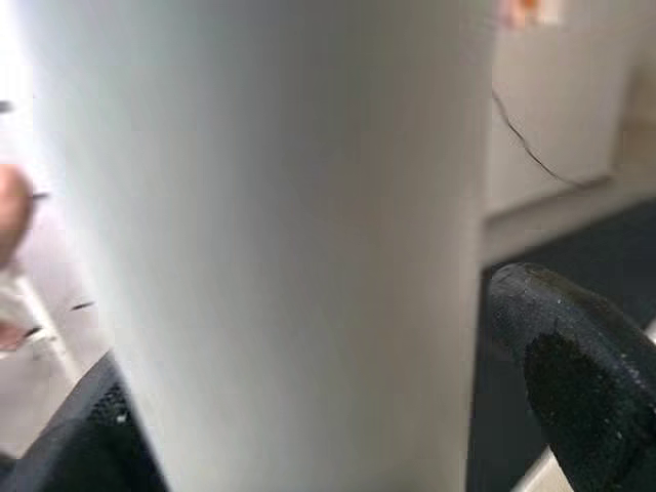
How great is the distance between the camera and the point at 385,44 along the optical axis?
4.6cm

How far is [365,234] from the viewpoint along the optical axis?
0.052 metres

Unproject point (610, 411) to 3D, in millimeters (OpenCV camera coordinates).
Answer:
(41, 25, 61)

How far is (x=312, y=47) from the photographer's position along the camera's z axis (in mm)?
44

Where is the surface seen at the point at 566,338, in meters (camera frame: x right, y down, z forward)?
(0.040, 0.016, 0.069)

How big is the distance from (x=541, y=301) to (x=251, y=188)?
0.060m

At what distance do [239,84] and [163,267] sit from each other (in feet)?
0.079

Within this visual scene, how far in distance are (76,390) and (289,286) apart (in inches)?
1.71

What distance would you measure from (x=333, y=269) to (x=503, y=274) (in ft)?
0.177

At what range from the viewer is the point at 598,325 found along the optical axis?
0.065 metres

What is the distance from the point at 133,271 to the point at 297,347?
0.024 m

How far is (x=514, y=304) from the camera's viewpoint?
85 millimetres

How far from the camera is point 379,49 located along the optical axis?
0.046 meters

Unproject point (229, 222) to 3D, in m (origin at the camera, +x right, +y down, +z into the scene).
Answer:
(-0.012, -0.002, 0.049)

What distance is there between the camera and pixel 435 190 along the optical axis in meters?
0.056

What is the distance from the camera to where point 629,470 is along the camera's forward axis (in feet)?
0.194

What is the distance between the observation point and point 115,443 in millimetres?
63
